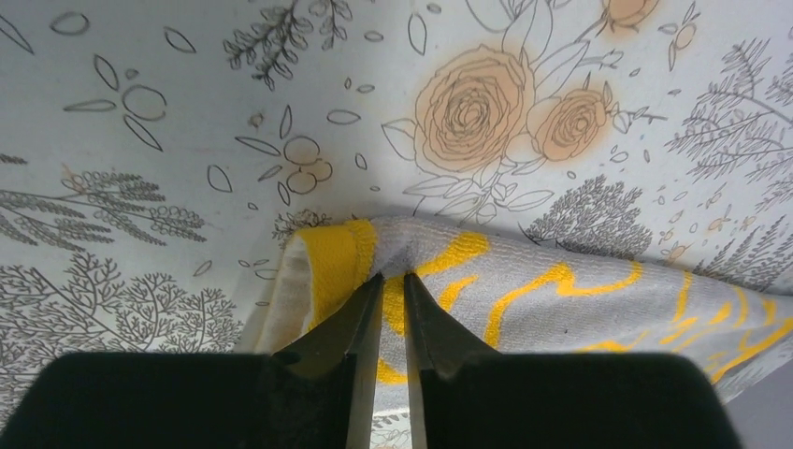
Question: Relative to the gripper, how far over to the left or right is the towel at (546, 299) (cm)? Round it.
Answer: right by 7

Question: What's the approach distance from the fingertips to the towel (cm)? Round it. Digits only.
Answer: 2

